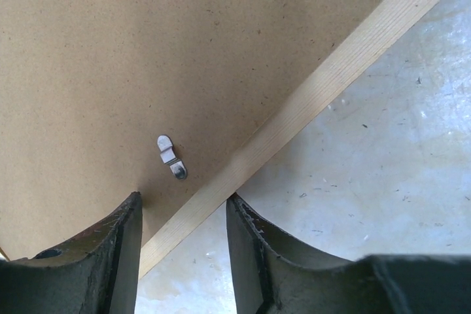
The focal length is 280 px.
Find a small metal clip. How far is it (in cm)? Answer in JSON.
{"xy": [173, 161], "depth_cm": 15.2}
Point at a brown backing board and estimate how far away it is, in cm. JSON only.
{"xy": [59, 80], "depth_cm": 16.7}
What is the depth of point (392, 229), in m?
0.121
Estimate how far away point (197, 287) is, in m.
0.178
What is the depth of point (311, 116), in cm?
11.6
